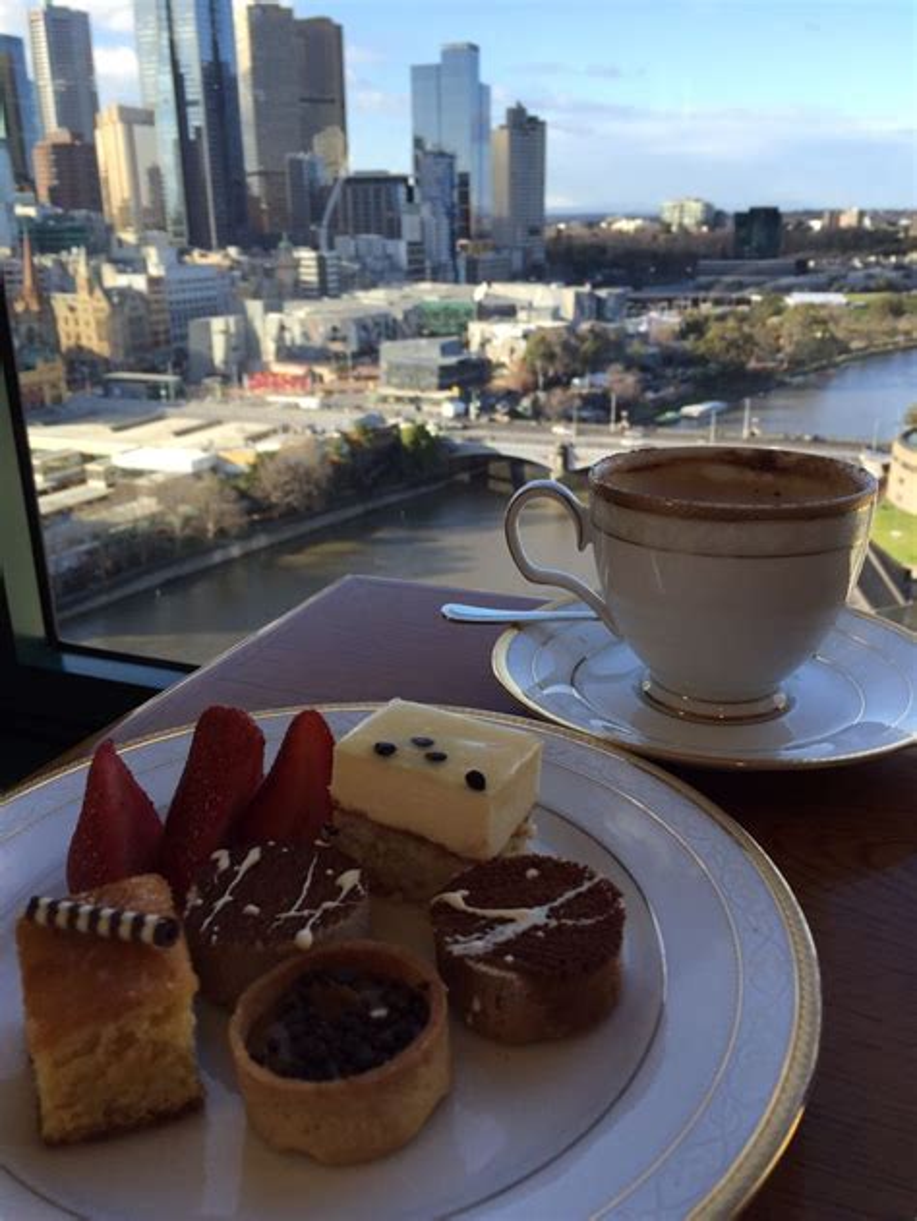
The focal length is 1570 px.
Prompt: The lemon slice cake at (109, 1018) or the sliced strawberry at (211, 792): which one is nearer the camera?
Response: lemon slice cake

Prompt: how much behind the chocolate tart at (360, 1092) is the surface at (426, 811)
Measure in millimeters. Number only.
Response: 82

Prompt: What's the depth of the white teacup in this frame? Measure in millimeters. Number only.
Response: 426

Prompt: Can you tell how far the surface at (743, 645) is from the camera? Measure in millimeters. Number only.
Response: 441

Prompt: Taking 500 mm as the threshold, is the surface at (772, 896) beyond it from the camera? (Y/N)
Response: N.

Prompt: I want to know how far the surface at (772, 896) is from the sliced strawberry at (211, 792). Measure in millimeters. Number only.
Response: 141

